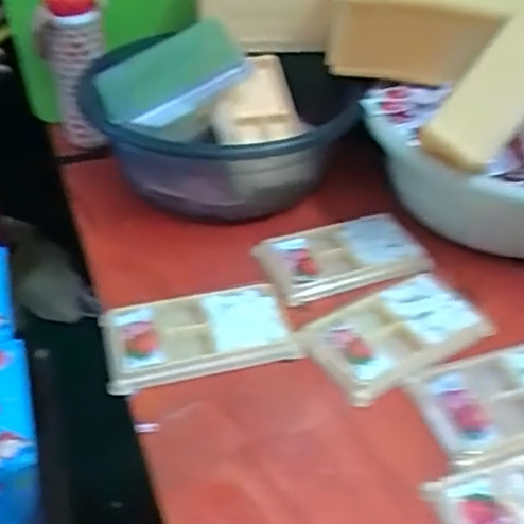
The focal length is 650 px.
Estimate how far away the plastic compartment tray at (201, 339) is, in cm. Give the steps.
Opposite edges: (105, 353), (284, 315)
True size ≈ 13.8 cm
Apparent size = sqrt((284 - 105)^2 + (353 - 315)^2) = 183 px
Distance from the camera = focal length * true size / apparent size = 650 * 13.8 / 183 = 49.0 cm
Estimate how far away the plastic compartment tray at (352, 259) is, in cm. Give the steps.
Opposite edges: (267, 276), (412, 236)
True size ≈ 13.2 cm
Apparent size = sqrt((412 - 267)^2 + (276 - 236)^2) = 150 px
Distance from the camera = focal length * true size / apparent size = 650 * 13.2 / 150 = 57.2 cm
